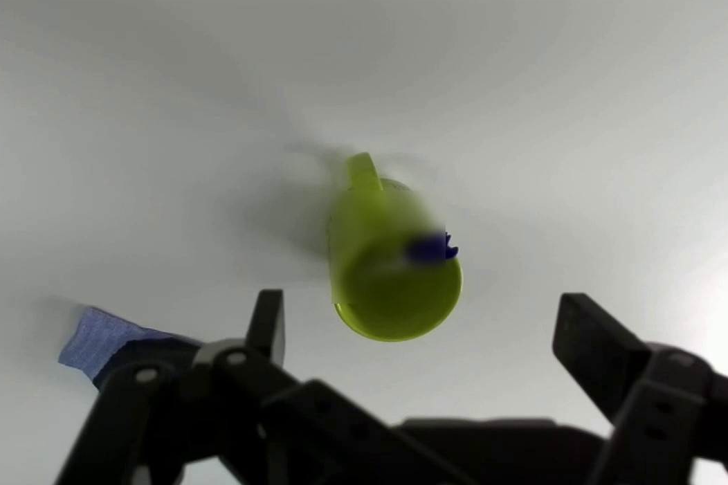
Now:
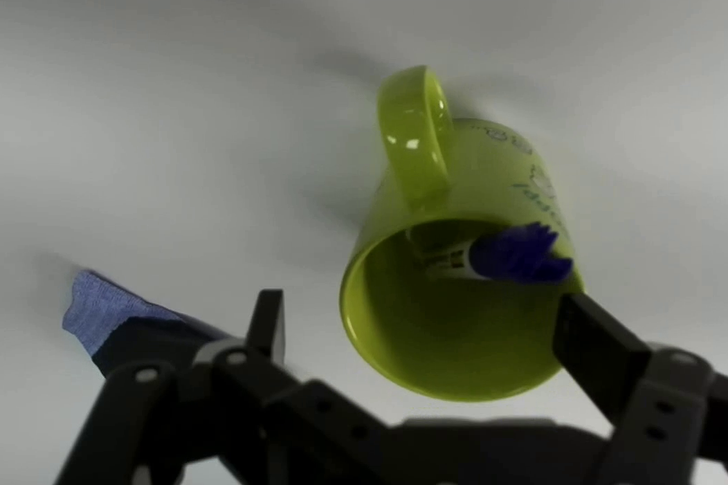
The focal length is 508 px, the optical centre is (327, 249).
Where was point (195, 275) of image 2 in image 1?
[187, 299]
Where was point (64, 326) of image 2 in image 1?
[61, 359]
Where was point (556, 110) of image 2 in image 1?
[430, 172]
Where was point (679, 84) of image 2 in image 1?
[490, 156]
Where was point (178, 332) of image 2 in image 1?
[172, 346]
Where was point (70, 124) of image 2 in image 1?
[97, 192]
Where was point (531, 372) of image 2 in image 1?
[439, 316]
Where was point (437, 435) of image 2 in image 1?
on the gripper
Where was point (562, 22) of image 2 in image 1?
[430, 125]
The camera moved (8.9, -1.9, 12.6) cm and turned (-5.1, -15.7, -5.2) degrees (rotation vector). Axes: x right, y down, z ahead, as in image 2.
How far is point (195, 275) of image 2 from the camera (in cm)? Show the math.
Same point in image 1: (187, 299)
Lens distortion: small
Without the rotation = (187, 299) rotated by (5.1, 15.7, 5.2) degrees = (328, 246)
Shift in x = 328 - 195 = 133 px
Pixels from centre = 328 - 327 = 1 px
Depth = (focal length · move right - pixels from centre · move ahead) / shift = (508 · 8.9 - 1 · 12.6) / 133 = (4521.2 - 12.6) / 133 = 4508.6 / 133 = 33.9 cm
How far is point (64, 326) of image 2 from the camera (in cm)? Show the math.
Same point in image 1: (61, 359)
Lens distortion: small
Without the rotation = (61, 359) rotated by (5.1, 15.7, 5.2) degrees = (216, 288)
Shift in x = 216 - 64 = 152 px
Pixels from centre = 216 - 327 = -111 px
Depth = (focal length · move right - pixels from centre · move ahead) / shift = (508 · 8.9 - (-111) · 12.6) / 152 = (4521.2 - (-1398.6)) / 152 = 5919.8 / 152 = 38.9 cm
